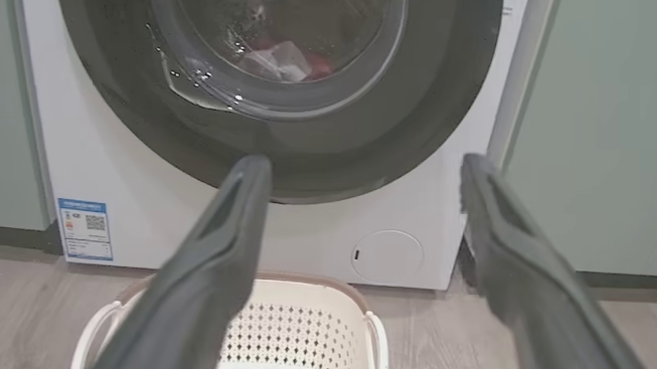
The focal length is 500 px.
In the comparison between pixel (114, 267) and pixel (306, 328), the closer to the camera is pixel (306, 328).
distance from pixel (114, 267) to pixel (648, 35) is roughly 0.871 meters
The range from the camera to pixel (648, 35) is 0.582 meters.
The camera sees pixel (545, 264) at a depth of 0.074 meters.
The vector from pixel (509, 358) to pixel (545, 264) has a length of 0.768 meters.
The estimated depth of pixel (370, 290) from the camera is 0.861 meters.
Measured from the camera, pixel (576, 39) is 0.587 meters away.
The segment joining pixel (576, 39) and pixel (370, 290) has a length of 0.513 meters.
